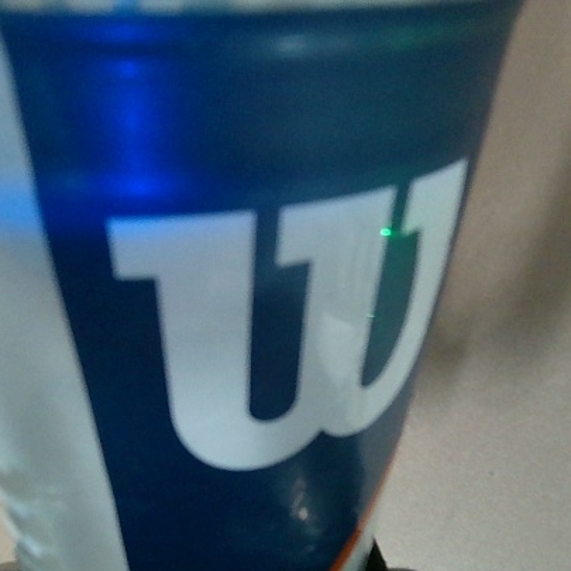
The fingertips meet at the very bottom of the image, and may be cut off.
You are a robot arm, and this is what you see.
Relative to where the gripper currently aims, the can near (219, 353) lies 8 mm to the right and 71 mm up.
